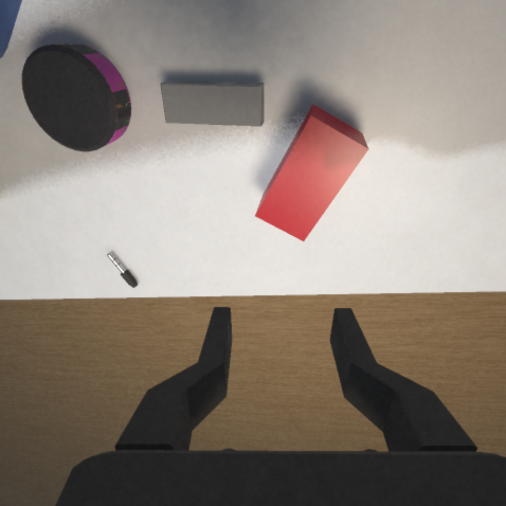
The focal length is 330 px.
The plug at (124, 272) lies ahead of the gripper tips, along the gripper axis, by 9.5 inches.
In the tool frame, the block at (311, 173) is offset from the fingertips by 1.3 inches to the right, 0.8 inches up and 6.2 inches forward.
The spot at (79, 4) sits 12.3 inches from the gripper's fingertips.
